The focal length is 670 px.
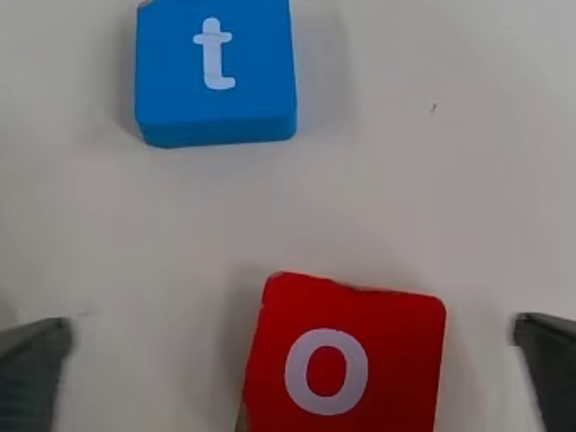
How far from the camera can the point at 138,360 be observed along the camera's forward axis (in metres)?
0.114

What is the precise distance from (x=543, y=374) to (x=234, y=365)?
0.165 ft

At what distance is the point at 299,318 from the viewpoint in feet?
0.352

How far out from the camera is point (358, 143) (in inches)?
5.17

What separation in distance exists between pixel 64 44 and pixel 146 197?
0.043 metres

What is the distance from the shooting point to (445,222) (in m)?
0.124

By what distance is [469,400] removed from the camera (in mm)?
110

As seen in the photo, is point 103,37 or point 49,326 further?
point 103,37

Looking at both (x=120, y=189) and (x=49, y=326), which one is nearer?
(x=49, y=326)

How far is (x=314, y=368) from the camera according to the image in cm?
10.4

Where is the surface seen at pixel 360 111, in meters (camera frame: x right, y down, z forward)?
(0.014, -0.020, 0.135)

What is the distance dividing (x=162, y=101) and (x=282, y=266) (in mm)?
38

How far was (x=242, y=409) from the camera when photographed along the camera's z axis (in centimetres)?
10.2

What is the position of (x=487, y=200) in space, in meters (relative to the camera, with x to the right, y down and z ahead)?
(0.037, -0.003, 0.125)

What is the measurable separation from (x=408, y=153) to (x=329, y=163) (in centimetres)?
1.5

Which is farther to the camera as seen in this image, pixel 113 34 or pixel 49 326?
pixel 113 34

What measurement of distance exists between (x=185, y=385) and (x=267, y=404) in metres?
0.018

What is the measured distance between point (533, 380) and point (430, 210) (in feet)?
0.127

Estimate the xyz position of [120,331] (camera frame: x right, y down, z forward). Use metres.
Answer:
(-0.030, 0.021, 0.117)

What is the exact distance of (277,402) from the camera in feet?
0.336

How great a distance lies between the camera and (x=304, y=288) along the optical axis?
0.358ft
